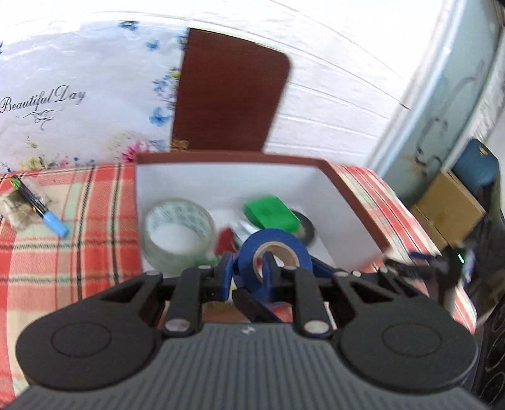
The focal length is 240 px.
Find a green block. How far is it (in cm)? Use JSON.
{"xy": [269, 211], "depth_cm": 33.2}
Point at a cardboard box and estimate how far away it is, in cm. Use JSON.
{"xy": [448, 211], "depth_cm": 95.9}
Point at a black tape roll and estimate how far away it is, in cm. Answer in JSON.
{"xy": [305, 234], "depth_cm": 35.1}
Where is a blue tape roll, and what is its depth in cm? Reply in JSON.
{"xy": [262, 239], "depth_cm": 15.5}
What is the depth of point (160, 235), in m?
0.292
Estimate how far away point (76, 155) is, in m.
0.329
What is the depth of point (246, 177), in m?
0.325
